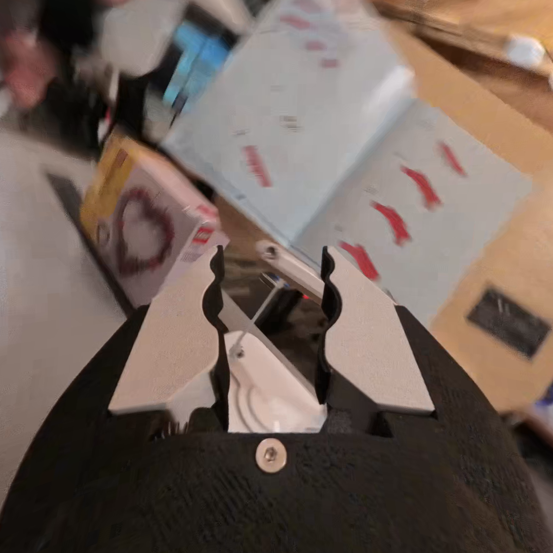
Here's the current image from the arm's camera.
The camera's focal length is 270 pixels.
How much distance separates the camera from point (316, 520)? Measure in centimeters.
Approximately 4.3 centimetres.

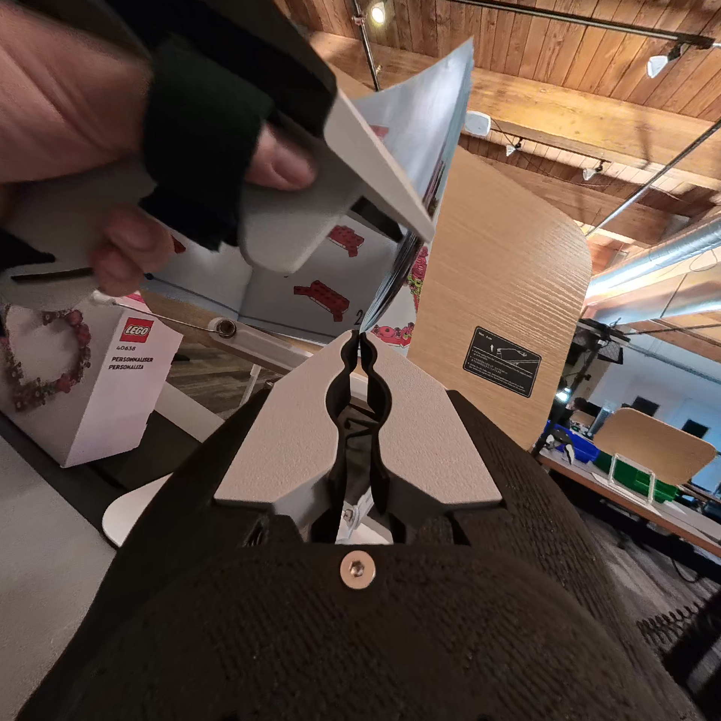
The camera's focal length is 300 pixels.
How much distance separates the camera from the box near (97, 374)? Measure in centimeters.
Approximately 22.8 centimetres.

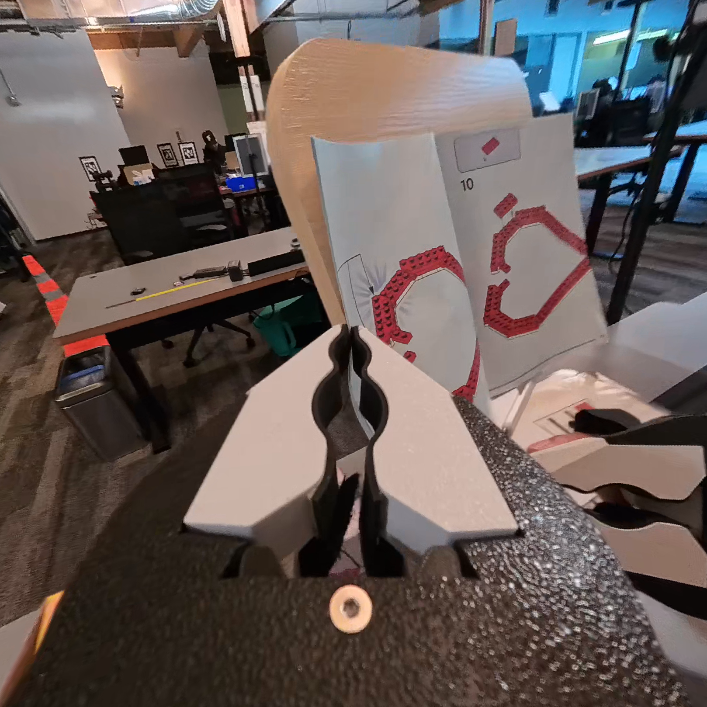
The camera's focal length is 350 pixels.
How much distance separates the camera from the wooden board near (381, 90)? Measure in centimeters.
Approximately 16.8 centimetres.

